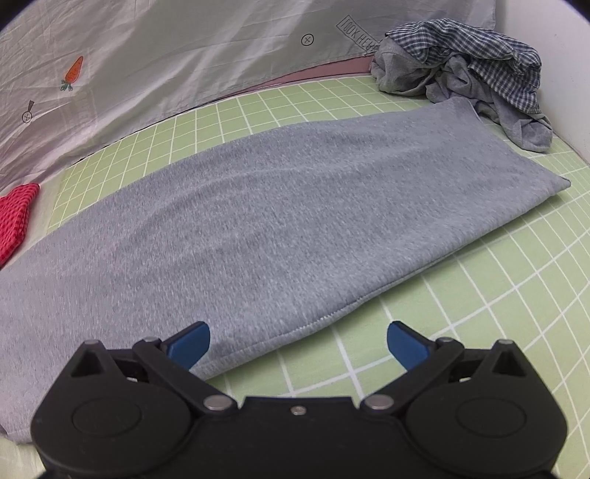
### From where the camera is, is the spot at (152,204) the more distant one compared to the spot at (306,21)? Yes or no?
no

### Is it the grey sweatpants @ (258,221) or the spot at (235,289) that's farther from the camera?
the grey sweatpants @ (258,221)

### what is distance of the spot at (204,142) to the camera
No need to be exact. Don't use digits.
thirty-two centimetres

